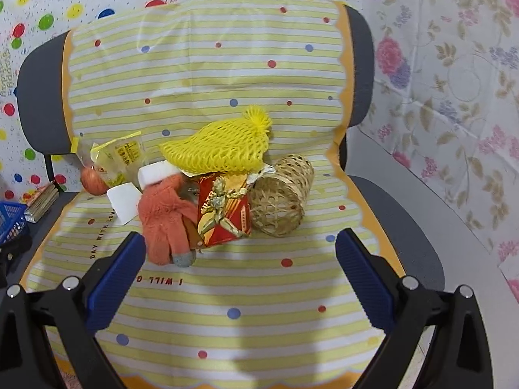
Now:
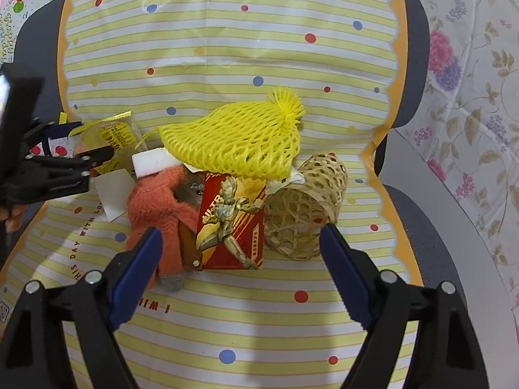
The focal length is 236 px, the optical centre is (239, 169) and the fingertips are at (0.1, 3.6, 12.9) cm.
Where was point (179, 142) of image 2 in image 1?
[178, 153]
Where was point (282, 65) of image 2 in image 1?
[252, 88]
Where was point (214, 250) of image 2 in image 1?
[213, 231]
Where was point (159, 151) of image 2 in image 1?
[160, 163]
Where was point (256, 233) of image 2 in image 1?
[243, 212]
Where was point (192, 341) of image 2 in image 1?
[204, 305]
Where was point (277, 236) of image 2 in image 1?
[261, 220]
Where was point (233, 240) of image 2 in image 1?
[226, 220]
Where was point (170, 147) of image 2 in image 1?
[171, 157]
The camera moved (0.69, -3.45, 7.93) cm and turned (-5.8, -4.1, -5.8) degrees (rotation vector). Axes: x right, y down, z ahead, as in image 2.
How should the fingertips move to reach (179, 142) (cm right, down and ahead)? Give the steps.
Same point in image 1: (178, 153)
Lens distortion: small
With the camera's turn undone = (178, 153) rotated by (5.8, 4.1, 5.8) degrees = (198, 124)
Disparity in x = 198 − 179 = 19 px
Pixels from centre = 198 − 239 = -41 px
Depth = (focal length × move right − pixels from centre × move ahead) / disparity = (236 × 0.69 − (-41) × 7.93) / 19 = (162.84 − (-325.13)) / 19 = 487.97 / 19 = 25.7 cm
Right of the camera ≈ -6.7 cm
Down from the camera ≈ -2.9 cm
Offset = (right, down, depth) − fingertips = (-6.7, -2.9, 25.7) − (0.1, 3.6, 12.9) = (-6.8, -6.5, 12.8) cm
If I closed now, would that point be between the fingertips? no
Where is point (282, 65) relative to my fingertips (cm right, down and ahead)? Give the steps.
Same point in image 1: (252, 88)
Lens distortion: small
With the camera's turn undone = (252, 88) rotated by (5.8, 4.1, 5.8) degrees = (280, 62)
Disparity in y = 62 − 65 = -3 px, too small to triangulate
Depth by eye ≈ 29.7 cm
Right of the camera ≈ 5.9 cm
Down from the camera ≈ -14.1 cm
Offset = (right, down, depth) − fingertips = (5.9, -14.1, 29.7) − (0.1, 3.6, 12.9) = (5.8, -17.7, 16.8) cm
If I closed now, would that point be between the fingertips? no
